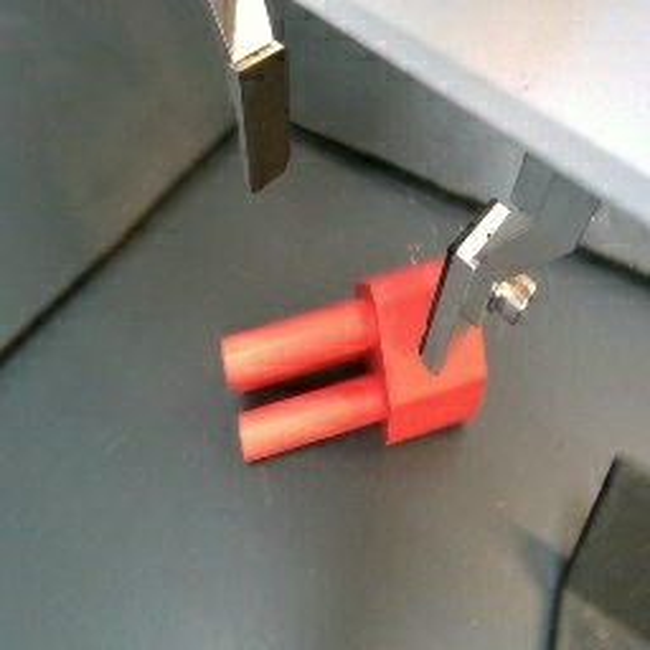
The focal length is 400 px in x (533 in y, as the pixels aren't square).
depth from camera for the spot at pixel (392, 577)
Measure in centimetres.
15.0 centimetres
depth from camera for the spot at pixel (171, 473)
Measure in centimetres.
16.9 centimetres
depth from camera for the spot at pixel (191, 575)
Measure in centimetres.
15.0 centimetres
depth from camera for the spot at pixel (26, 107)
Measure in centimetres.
20.2 centimetres
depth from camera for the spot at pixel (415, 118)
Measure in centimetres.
25.7 centimetres
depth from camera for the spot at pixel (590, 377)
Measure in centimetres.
19.4 centimetres
